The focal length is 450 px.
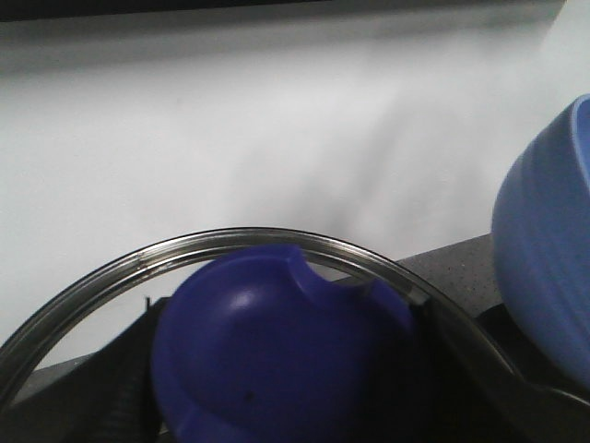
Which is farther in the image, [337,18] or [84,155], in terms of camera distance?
[337,18]

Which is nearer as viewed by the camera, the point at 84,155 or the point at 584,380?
the point at 584,380

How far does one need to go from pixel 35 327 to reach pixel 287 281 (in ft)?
0.319

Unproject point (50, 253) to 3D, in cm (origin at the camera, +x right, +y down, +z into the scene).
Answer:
(-18.3, 3.7, 34.2)

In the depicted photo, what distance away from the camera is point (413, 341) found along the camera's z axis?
9.3cm

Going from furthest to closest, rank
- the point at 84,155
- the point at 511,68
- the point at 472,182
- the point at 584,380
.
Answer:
the point at 472,182
the point at 511,68
the point at 84,155
the point at 584,380

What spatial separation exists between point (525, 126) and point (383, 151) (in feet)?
0.586

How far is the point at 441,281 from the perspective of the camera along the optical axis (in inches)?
19.93

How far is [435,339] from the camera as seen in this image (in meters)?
0.092

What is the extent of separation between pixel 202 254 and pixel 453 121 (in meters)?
0.338

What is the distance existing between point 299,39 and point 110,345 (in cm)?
29.0

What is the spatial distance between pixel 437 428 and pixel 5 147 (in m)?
0.302

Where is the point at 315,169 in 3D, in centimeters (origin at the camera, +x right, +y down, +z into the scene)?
(1.8, -3.0, 40.3)

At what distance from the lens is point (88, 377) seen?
7.4 centimetres

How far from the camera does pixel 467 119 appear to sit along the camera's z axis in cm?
44.8

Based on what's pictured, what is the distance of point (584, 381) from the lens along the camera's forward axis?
9.24 inches

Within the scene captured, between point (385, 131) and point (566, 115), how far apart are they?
178 mm

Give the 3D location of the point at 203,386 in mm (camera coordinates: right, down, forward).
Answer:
(-18, 35, 88)

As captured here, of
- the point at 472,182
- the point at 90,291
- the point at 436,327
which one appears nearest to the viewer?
the point at 436,327

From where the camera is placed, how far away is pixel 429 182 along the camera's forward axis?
1.556 feet

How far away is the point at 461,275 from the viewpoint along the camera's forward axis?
0.515 metres

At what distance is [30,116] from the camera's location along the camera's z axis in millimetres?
286

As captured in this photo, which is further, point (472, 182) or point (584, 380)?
point (472, 182)
